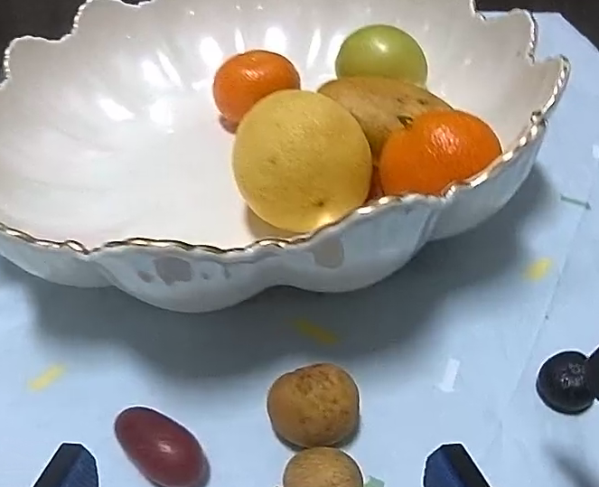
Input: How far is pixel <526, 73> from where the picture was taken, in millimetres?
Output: Somewhere near 231 mm.
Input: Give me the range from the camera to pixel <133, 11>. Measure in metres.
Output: 0.33 m, roughly.
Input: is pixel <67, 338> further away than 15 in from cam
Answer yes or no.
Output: no
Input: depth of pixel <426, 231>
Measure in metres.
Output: Approximately 0.16 m.
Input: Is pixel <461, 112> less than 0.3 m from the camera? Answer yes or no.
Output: yes
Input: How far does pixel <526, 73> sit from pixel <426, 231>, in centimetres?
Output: 12 cm or so.
